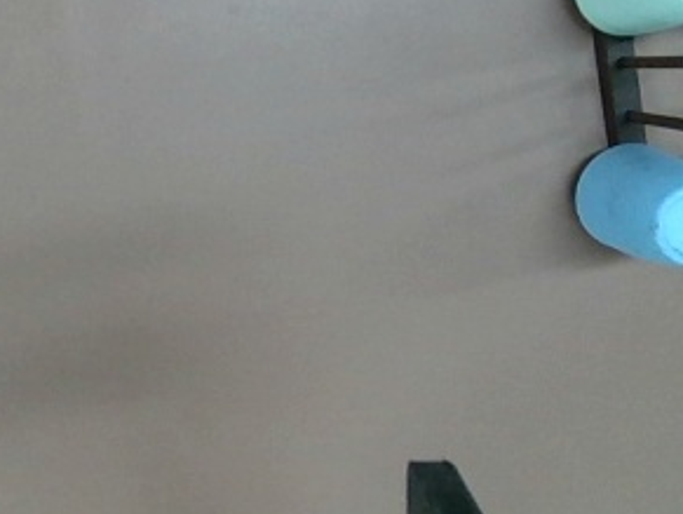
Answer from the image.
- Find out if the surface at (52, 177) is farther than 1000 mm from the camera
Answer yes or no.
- no
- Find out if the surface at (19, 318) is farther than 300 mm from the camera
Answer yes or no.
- yes
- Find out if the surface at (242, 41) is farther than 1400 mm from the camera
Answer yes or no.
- no
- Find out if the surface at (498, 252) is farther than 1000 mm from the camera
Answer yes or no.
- no
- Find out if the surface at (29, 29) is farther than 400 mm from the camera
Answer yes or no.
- yes
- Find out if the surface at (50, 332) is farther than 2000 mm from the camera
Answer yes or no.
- no
